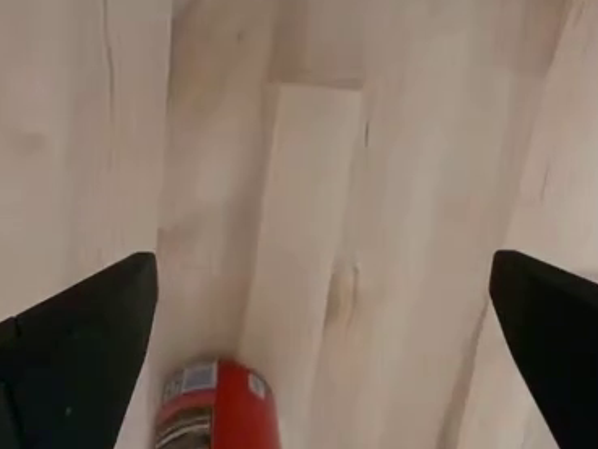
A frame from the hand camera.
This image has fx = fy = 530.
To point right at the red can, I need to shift 2 inches to the left and 5 inches down.
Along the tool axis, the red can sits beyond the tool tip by 4 inches.
